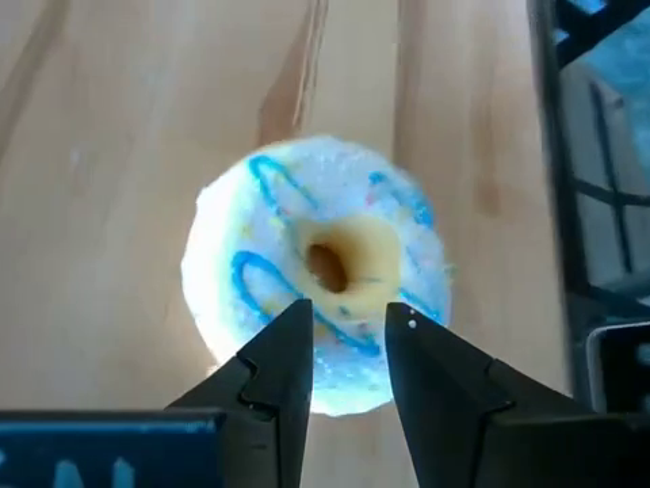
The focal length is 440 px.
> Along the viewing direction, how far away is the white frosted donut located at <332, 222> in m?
0.129
